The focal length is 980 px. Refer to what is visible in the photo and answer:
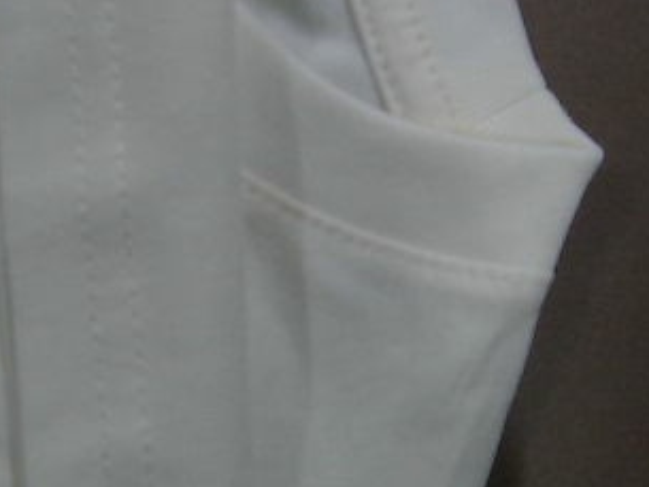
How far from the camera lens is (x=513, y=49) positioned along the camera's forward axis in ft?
0.559

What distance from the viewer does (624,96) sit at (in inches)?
6.99

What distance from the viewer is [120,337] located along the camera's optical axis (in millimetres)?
153

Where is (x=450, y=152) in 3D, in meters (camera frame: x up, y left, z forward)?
(0.015, -0.021, 0.166)

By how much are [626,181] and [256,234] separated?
2.65 inches

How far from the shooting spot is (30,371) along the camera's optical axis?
0.494ft

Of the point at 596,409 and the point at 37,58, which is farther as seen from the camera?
the point at 596,409

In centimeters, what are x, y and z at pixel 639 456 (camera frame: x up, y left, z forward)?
(-3.8, -5.5, 17.8)

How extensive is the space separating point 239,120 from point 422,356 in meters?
0.050

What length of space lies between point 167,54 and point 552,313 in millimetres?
79

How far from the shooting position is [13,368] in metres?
0.150

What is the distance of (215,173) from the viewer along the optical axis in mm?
158

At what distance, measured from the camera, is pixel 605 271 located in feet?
0.580

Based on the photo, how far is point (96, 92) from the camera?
15.3 centimetres

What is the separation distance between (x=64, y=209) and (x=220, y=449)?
0.150 ft

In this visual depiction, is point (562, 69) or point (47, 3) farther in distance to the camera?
point (562, 69)

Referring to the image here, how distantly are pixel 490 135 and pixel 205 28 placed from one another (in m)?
0.051

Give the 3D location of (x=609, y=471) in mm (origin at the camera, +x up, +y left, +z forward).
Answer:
(-40, -50, 177)

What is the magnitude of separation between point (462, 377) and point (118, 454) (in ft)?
0.192

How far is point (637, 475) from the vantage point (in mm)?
178
